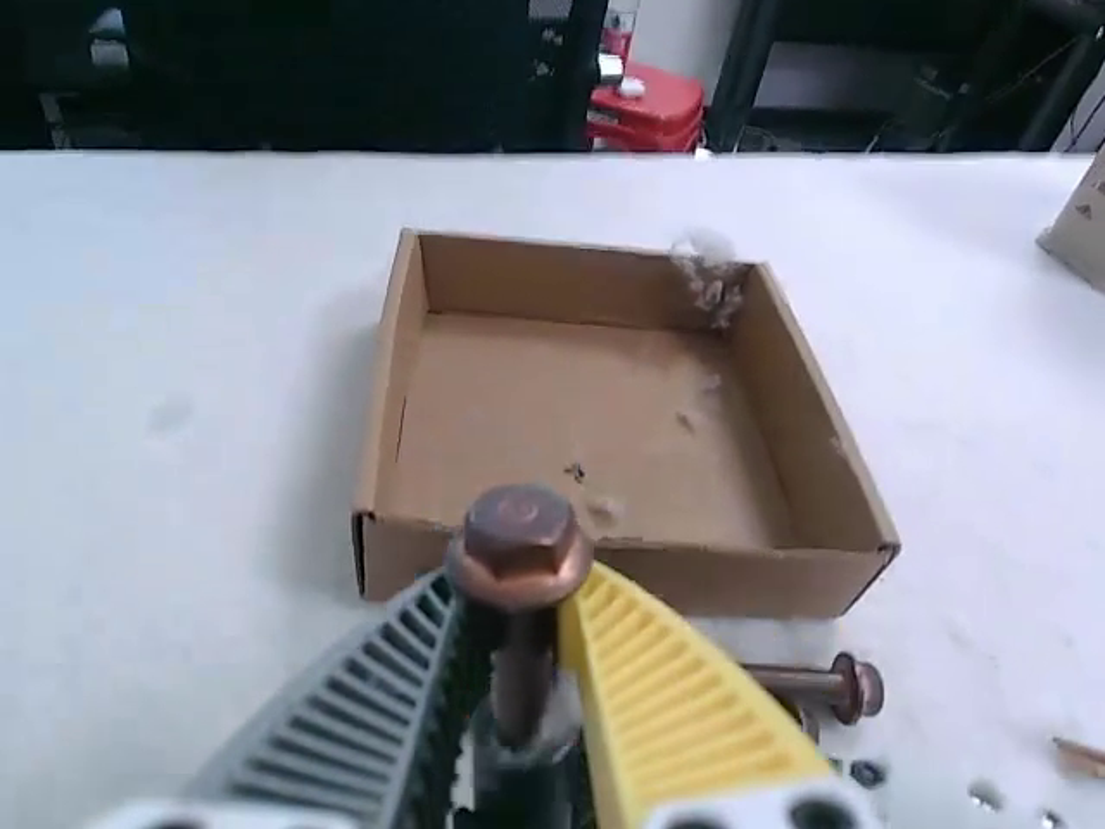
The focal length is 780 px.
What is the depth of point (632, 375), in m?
0.349
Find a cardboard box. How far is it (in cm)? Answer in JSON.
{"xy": [530, 358], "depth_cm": 34.4}
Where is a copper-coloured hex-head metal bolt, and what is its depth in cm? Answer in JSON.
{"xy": [520, 556], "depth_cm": 10.7}
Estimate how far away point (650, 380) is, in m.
0.349
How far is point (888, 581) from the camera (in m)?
0.292
